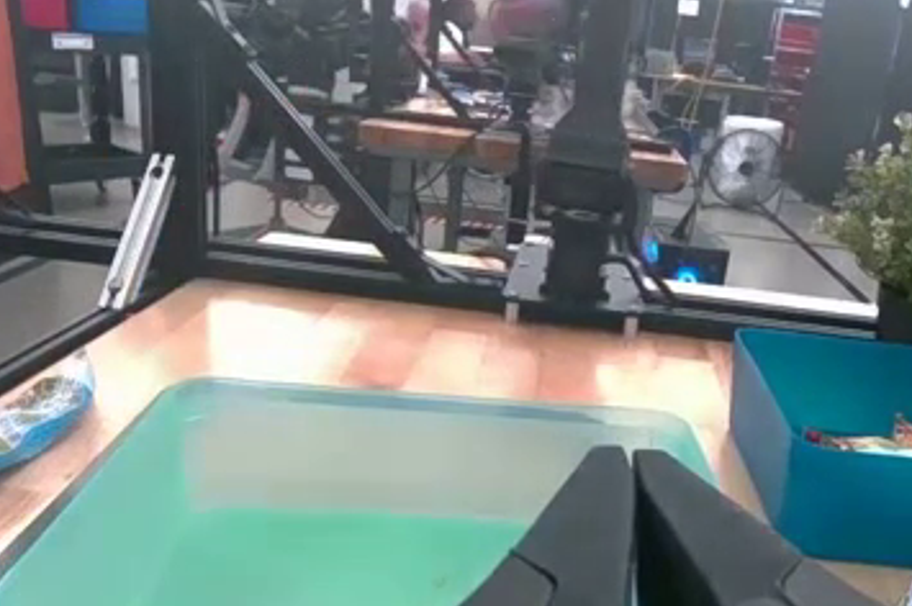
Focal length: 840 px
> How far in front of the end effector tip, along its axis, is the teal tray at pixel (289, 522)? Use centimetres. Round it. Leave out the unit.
27
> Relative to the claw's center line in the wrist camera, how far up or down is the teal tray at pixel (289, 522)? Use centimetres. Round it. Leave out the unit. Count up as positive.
-17
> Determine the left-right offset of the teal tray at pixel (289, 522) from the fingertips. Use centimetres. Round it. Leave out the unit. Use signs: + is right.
-15
